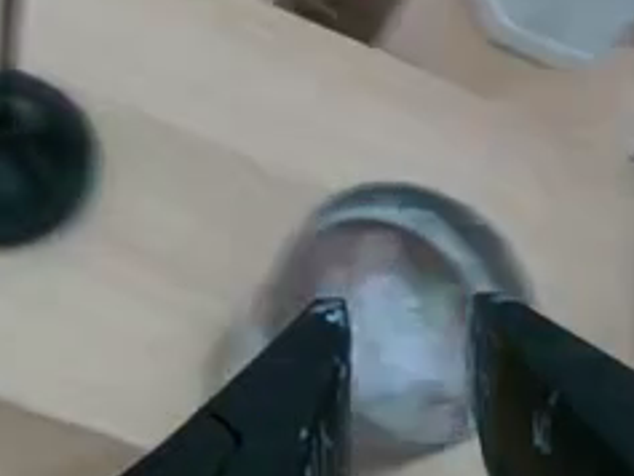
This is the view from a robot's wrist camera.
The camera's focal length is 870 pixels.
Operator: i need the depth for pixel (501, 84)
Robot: About 61.4 centimeters
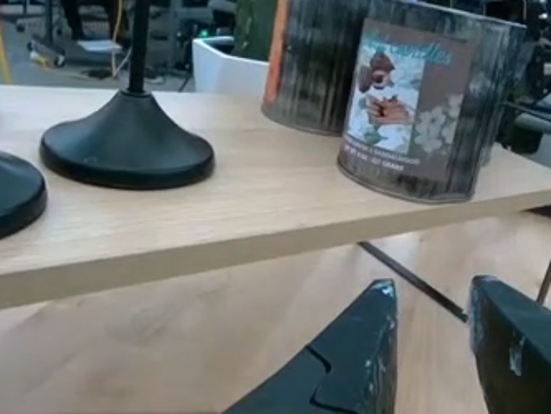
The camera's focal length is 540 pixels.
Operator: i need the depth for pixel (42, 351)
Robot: About 35.4 centimeters
